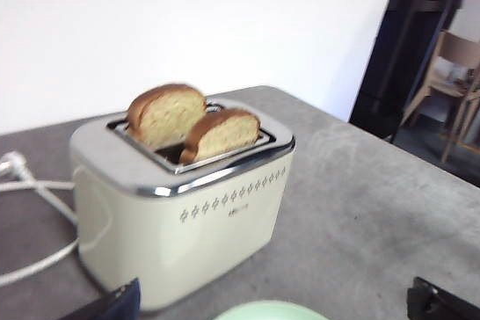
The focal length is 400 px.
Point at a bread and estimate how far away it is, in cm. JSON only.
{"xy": [165, 112], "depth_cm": 44.4}
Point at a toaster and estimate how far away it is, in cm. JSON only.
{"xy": [170, 224], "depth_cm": 38.7}
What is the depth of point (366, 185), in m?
0.82
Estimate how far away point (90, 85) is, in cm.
77.8
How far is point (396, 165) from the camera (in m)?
0.93
